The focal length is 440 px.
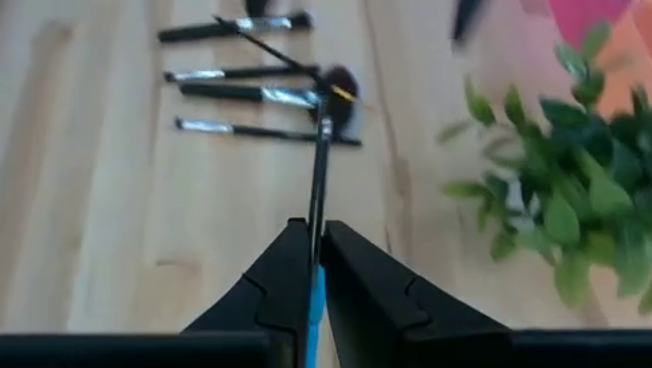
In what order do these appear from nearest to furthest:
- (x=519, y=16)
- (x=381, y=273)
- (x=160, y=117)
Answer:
(x=381, y=273) → (x=160, y=117) → (x=519, y=16)

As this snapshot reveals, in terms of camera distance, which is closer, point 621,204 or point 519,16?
point 621,204

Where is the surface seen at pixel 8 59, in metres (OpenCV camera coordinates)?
(-0.286, -0.112, 0.363)

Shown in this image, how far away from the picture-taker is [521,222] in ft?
0.820

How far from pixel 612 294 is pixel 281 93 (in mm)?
277

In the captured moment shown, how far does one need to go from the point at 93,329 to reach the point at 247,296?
0.268m

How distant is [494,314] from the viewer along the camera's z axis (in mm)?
305

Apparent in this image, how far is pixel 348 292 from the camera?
0.083 m

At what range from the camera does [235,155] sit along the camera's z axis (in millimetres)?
340

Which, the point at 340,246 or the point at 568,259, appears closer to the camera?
the point at 340,246

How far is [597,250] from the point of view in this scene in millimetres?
217

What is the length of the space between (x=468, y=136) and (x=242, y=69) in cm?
19.5

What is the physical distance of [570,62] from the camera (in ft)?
0.860

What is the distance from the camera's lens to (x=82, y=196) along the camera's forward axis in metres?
0.317

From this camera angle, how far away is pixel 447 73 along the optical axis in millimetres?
386

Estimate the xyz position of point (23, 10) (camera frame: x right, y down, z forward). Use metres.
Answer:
(-0.291, -0.167, 0.388)

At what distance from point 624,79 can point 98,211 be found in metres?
0.350

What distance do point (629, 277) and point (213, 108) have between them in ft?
0.954

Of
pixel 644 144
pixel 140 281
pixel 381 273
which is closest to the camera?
pixel 381 273

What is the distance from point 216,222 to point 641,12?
349 millimetres

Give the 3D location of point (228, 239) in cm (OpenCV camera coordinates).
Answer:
(-7.1, 4.0, 31.3)

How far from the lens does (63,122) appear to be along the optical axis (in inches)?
13.45

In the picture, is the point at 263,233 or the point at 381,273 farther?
the point at 263,233
